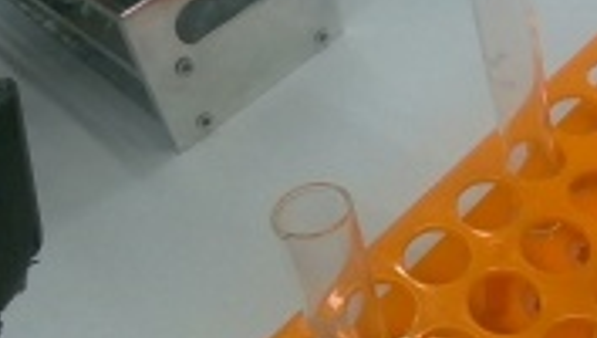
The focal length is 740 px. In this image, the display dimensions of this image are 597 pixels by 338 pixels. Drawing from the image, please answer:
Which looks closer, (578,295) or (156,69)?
(578,295)

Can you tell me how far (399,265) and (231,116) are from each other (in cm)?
14.9

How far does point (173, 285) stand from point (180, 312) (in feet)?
0.040

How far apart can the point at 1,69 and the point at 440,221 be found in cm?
27.6

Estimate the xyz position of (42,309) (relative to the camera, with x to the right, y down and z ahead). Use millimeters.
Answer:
(-93, 51, 279)

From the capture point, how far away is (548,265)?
19.7cm

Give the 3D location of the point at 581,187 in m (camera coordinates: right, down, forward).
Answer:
(0.082, 0.005, 0.208)

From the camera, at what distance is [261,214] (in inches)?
11.33

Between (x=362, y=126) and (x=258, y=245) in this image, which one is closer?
(x=258, y=245)

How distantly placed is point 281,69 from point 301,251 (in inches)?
8.55

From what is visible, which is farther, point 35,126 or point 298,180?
point 35,126

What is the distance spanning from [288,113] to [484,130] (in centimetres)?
8.6

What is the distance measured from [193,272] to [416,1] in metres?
0.177

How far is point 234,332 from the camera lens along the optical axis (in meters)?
0.255

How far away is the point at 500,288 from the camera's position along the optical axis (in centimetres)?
19.3

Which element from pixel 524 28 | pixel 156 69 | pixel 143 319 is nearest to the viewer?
pixel 524 28

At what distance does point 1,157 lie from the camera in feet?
0.268

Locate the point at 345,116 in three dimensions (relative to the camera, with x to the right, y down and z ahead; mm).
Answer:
(21, -23, 315)

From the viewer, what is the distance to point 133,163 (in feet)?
1.059

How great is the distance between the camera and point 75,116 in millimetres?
352

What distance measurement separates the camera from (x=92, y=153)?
0.333 meters

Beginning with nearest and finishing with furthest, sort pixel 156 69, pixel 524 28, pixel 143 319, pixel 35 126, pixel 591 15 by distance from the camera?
1. pixel 524 28
2. pixel 143 319
3. pixel 156 69
4. pixel 591 15
5. pixel 35 126

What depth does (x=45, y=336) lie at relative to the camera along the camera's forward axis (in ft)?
0.888
